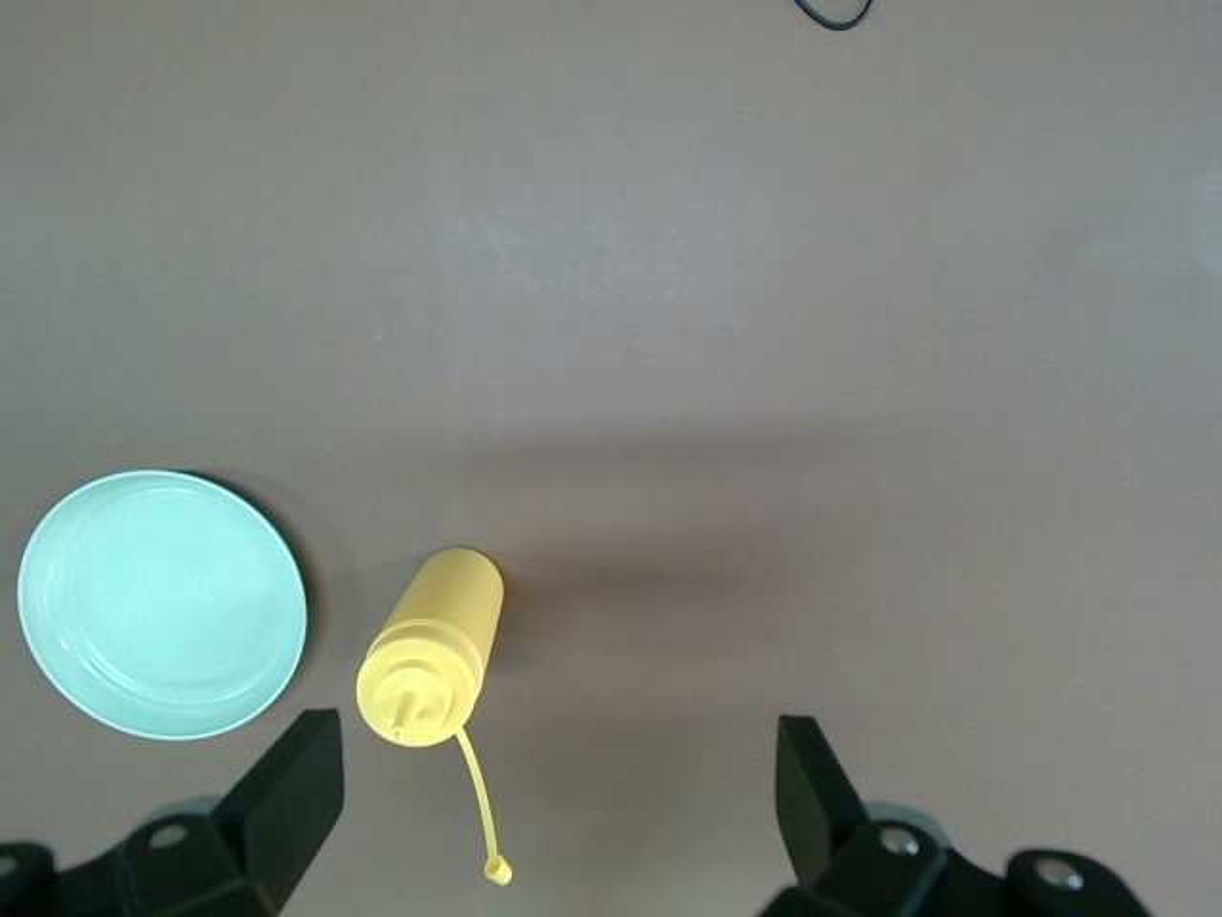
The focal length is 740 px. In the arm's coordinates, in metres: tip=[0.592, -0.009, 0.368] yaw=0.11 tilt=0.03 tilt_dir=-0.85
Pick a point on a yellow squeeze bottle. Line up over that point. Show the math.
Yellow squeeze bottle: at (422, 673)
Spot straight below the gripper: (586, 473)
Gap right in the picture ≈ -0.083 m
Gap up in the picture ≈ -0.076 m
Picture right, in the arm's axes = (cos(yaw), sin(yaw)) = (cos(0.11), sin(0.11)) = (0.994, 0.110)
Picture up, in the arm's axes = (-sin(yaw), cos(yaw)) = (-0.110, 0.994)
Move = gap right × picture right + gap up × picture up = -0.083 × (0.994, 0.110) + (-0.076) × (-0.110, 0.994) = (-0.074, -0.085) m
New position = tip + move = (0.592, -0.009) + (-0.074, -0.085) = (0.518, -0.094) m
Length of the move = √((-0.074)² + (-0.085)²) = 0.113 m
Lined up before moving (within 0.02 m)? 0.113 ≥ 0.02, so no
